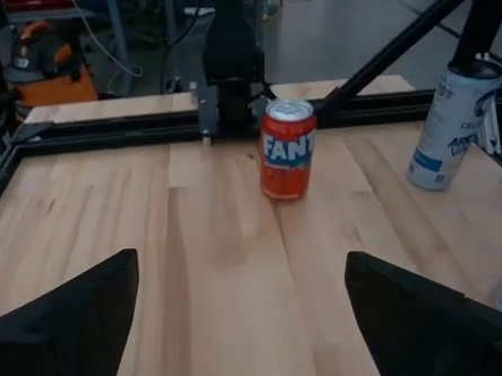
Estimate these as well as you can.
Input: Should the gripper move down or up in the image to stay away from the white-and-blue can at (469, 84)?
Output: Down.
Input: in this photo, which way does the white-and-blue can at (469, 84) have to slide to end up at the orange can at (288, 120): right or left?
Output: Left.
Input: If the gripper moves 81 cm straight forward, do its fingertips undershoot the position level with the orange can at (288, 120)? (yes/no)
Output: No.
